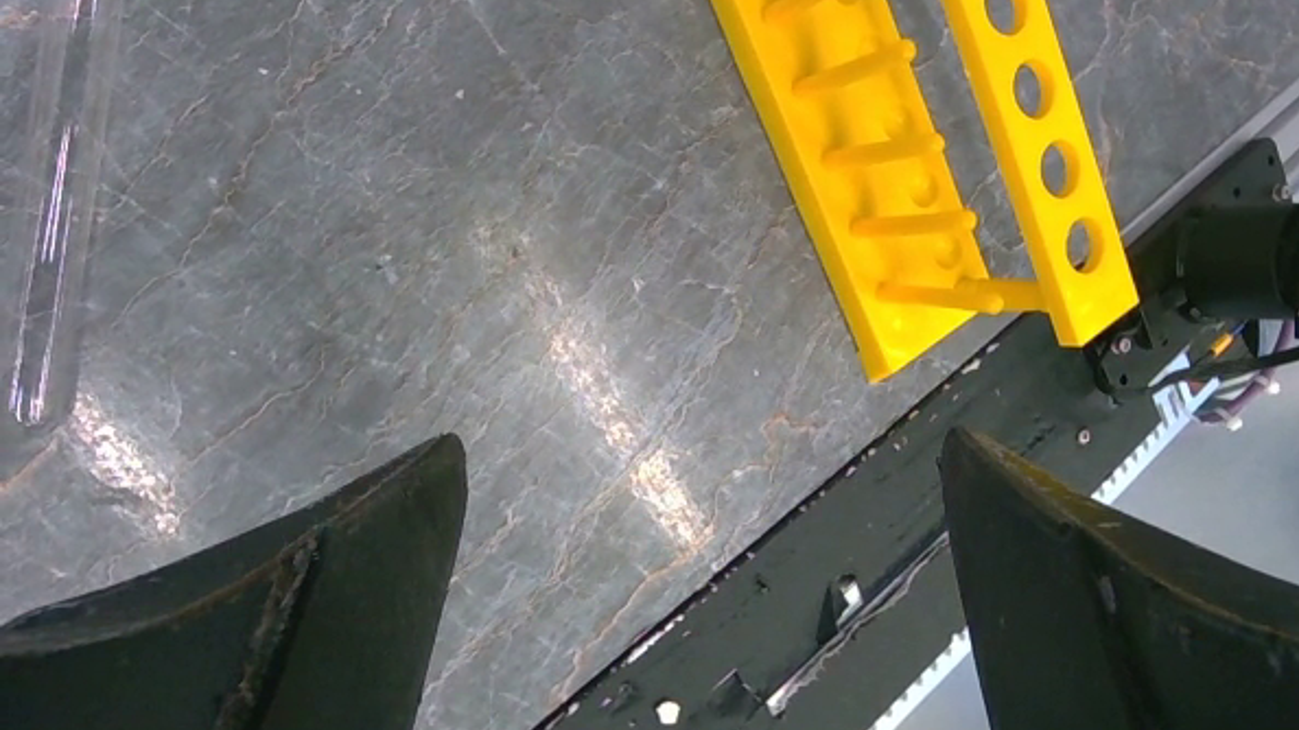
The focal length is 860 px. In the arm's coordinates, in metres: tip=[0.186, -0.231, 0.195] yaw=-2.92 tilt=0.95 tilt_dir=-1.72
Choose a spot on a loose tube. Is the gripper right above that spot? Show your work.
Loose tube: at (55, 147)
Where the gripper would land: (476, 387)
Error right in the image ≈ -0.125 m
Error up in the image ≈ 0.076 m
Image right, in the arm's axes = (cos(yaw), sin(yaw)) = (cos(-2.92), sin(-2.92)) = (-0.976, -0.220)
Image up, in the arm's axes = (-sin(yaw), cos(yaw)) = (0.220, -0.976)
Move = error right · image right + error up · image up = -0.125 · (-0.976, -0.220) + 0.076 · (0.220, -0.976) = (0.139, -0.047) m
New position = tip + move = (0.186, -0.231) + (0.139, -0.047) = (0.325, -0.278) m
Length of the move = √(0.139² + (-0.047)²) = 0.147 m
Lined up (within 0.02 m)? 0.147 ≥ 0.02, so no
